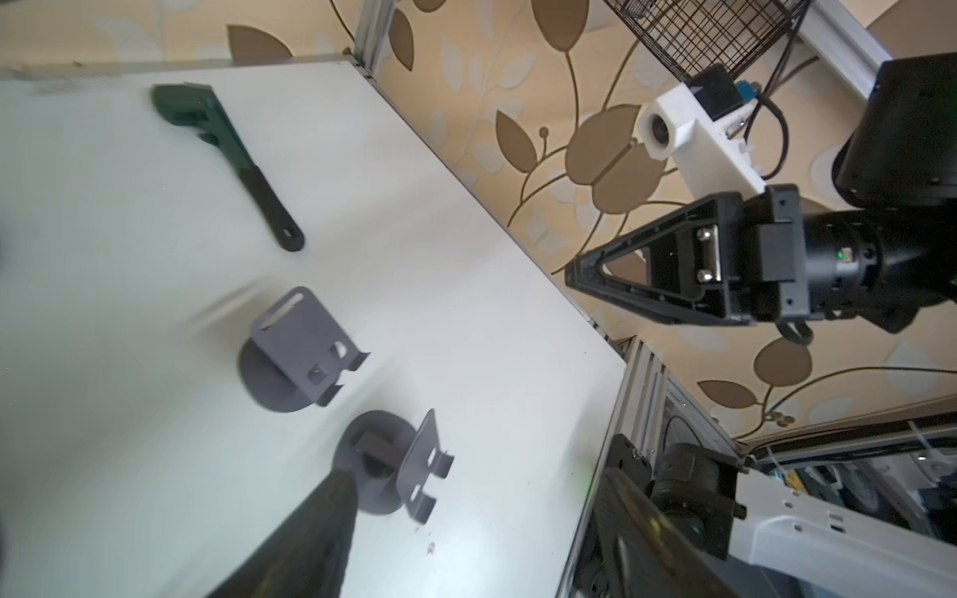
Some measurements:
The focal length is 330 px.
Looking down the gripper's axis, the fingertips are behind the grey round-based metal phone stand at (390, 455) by 14.6cm.
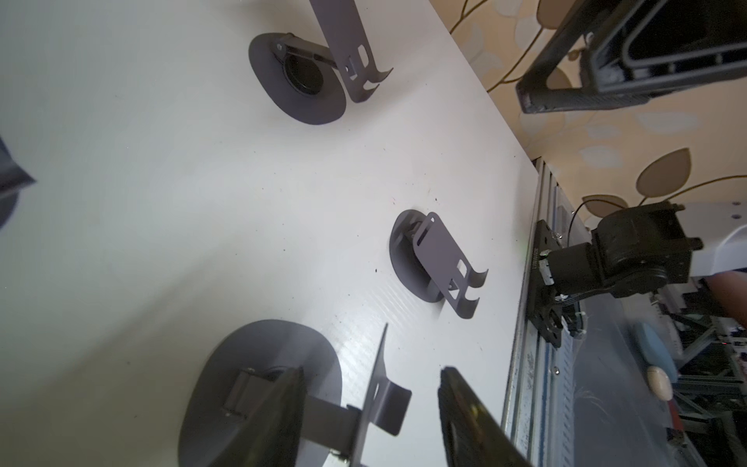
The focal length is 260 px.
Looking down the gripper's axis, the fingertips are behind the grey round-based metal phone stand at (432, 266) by 13.1cm.
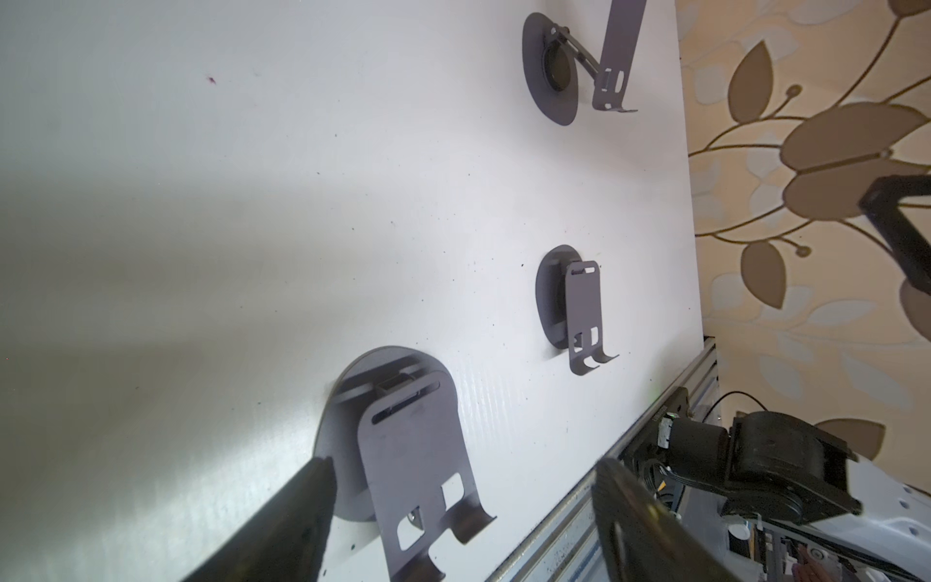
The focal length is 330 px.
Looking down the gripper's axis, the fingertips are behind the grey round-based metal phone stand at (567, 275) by 17.3cm.
